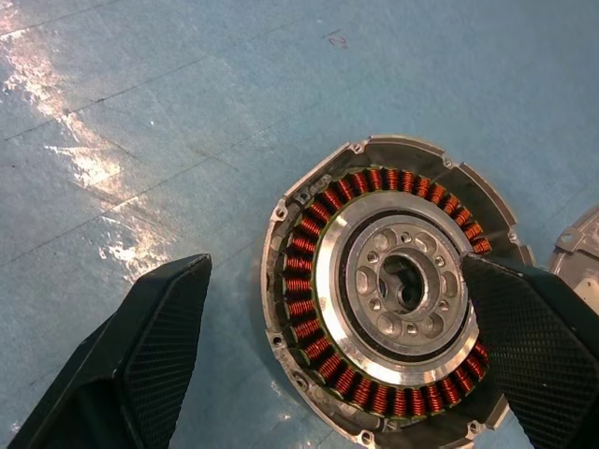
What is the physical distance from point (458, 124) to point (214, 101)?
0.126m

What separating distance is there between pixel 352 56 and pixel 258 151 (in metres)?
0.074

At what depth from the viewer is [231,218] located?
136 millimetres

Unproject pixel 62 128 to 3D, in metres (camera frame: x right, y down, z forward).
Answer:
(-0.079, -0.033, 0.124)

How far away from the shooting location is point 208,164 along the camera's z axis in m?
0.139

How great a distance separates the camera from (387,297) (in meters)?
0.120

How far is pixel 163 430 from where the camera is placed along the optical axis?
68 millimetres

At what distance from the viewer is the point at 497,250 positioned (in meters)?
0.133

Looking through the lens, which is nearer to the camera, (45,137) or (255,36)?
(45,137)

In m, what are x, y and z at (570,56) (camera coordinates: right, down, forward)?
(0.186, -0.115, 0.247)

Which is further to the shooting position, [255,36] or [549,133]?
[549,133]

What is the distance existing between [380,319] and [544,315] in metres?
0.054

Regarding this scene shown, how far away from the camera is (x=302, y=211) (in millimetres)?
117

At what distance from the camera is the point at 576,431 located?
6.3 centimetres

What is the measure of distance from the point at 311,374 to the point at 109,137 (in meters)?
0.105

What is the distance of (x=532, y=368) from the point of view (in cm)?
7.3

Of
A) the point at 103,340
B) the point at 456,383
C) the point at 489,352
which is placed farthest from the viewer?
the point at 456,383

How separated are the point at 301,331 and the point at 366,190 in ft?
0.163

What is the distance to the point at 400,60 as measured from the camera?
18.9cm

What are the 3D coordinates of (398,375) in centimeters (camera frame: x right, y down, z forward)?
(3.2, 4.7, 11.4)

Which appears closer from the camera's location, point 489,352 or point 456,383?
point 489,352

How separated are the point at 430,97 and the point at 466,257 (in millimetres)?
120

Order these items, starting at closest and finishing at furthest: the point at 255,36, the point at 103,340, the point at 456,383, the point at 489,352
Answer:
the point at 103,340
the point at 489,352
the point at 456,383
the point at 255,36
